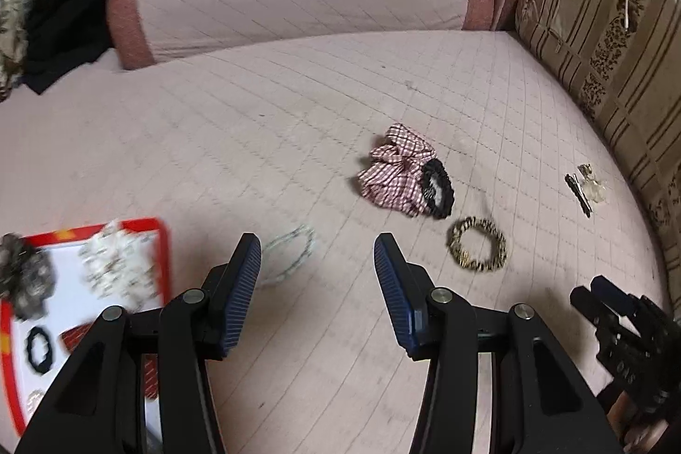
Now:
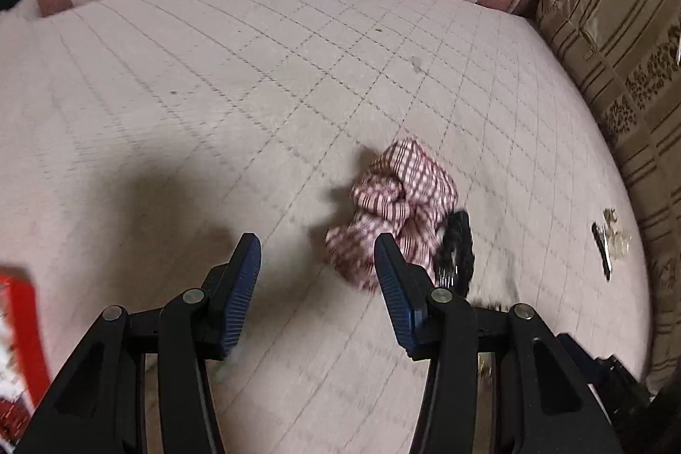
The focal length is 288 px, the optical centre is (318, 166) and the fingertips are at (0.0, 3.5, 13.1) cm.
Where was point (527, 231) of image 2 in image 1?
[497, 177]
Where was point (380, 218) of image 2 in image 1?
[385, 163]
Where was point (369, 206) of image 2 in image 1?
[379, 156]
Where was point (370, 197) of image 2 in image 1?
[379, 152]
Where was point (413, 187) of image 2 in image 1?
[402, 146]
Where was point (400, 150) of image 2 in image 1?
[393, 129]
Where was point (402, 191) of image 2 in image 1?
[396, 148]
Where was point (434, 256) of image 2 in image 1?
[419, 181]
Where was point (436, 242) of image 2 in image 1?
[420, 174]
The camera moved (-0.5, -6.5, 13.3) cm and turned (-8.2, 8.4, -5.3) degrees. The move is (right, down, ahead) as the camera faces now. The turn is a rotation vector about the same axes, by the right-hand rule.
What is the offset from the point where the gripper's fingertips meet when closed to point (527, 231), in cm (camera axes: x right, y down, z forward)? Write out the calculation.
Match in image 1: (497, 177)
Lens distortion: too large to triangulate
Depth: about 18.3 cm
Right of the camera: about 16.8 cm
Down from the camera: about 5.2 cm
Offset = (right, down, depth) - fingertips = (16.8, 5.2, 18.3) - (0.0, 3.5, 13.1) = (16.8, 1.7, 5.2) cm
Between the fingers? no
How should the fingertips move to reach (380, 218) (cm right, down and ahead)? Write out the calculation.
Match in image 1: (385, 163)
Lens distortion: small
Corrected for the turn = (385, 163) rotated by (8.2, -8.4, 5.3) degrees = (344, 126)
Disparity in y = 126 - 218 = -92 px
Pixels from centre = 126 - 166 = -40 px
Depth = (focal length * move down - pixels from centre * move ahead) / disparity = (288 * (-6.5) - (-40) * 13.3) / (-92) = (-1872 - (-532)) / (-92) = -1340 / (-92) = 14.6 cm
Right of the camera = (x - centre x) * depth / focal length = (380 - 318) * 14.6 / 288 = 3.1 cm
Down from the camera = (y - centre y) * depth / focal length = (218 - 166) * 14.6 / 288 = 2.6 cm
Offset = (right, down, depth) - fingertips = (3.1, 2.6, 14.6) - (0.0, 3.5, 13.1) = (3.1, -0.9, 1.5) cm
Between the fingers? no
